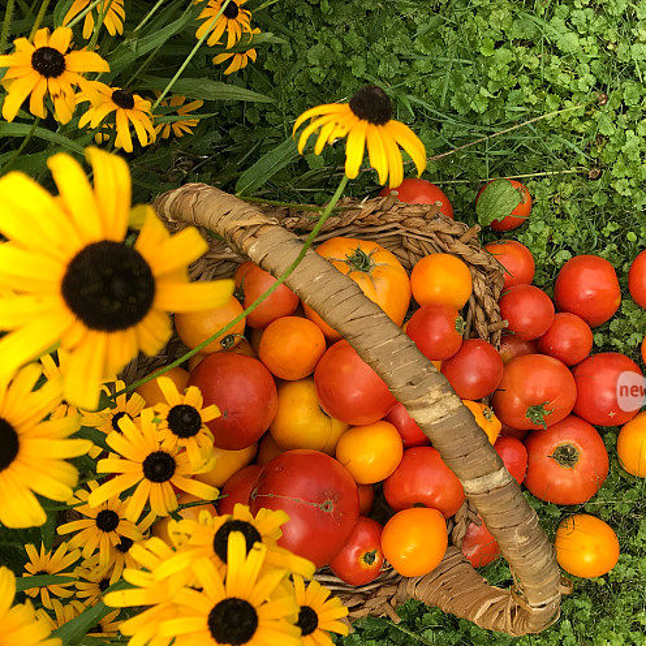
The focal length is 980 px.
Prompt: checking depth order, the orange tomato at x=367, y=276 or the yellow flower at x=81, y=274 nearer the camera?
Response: the yellow flower

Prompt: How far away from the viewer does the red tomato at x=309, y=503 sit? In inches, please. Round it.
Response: 28 in

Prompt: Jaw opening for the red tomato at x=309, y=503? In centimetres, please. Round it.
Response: 8 cm

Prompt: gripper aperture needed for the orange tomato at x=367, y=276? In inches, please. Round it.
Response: 3 in

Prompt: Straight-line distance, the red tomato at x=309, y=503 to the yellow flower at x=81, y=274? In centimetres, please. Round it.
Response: 35 cm

